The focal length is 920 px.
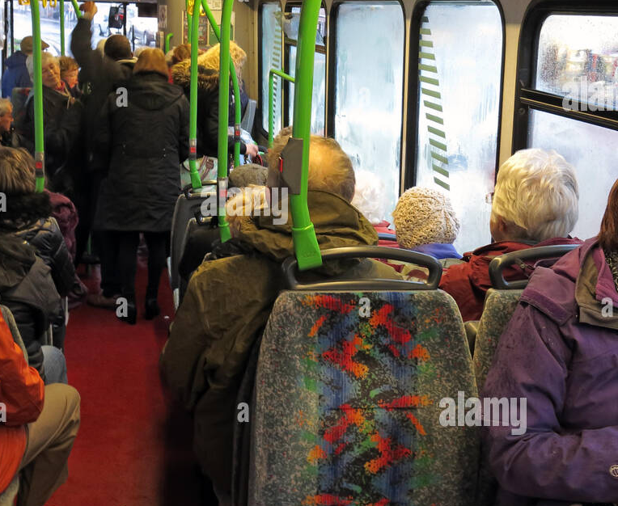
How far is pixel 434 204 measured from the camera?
3.22m

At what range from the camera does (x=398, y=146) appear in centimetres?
611

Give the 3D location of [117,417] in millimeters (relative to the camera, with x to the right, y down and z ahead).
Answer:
(-933, 804, 4456)

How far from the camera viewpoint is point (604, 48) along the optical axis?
3.43 meters

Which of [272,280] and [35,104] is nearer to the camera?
[272,280]

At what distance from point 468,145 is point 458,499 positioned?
3.02 metres

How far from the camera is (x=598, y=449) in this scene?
1851mm

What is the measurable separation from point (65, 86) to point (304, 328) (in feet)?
16.4

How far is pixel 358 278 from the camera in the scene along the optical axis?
7.44ft

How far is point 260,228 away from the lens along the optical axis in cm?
230

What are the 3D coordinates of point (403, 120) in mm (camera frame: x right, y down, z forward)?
(590, -833, 5847)

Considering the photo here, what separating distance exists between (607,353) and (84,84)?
6192mm

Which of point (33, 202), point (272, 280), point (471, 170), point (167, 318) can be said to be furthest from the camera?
point (167, 318)

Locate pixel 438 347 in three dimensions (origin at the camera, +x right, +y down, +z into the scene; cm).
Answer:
(30, 22, 216)

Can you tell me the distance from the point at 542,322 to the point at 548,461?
28 centimetres

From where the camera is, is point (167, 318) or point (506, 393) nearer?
point (506, 393)

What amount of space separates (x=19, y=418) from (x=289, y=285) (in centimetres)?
89

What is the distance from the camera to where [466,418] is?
2.18 m

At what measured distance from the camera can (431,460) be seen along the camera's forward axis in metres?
2.20

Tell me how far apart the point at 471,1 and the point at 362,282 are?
2825 mm

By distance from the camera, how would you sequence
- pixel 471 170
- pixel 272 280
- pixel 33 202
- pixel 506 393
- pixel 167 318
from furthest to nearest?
pixel 167 318 → pixel 471 170 → pixel 33 202 → pixel 272 280 → pixel 506 393

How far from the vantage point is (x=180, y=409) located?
180 inches
